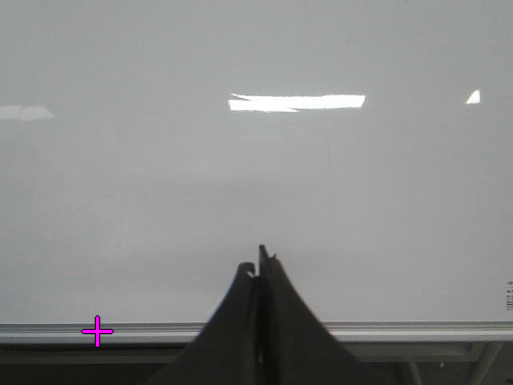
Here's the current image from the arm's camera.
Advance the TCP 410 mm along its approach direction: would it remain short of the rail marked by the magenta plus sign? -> No.
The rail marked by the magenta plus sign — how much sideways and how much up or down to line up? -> 154 mm left / 195 mm down.
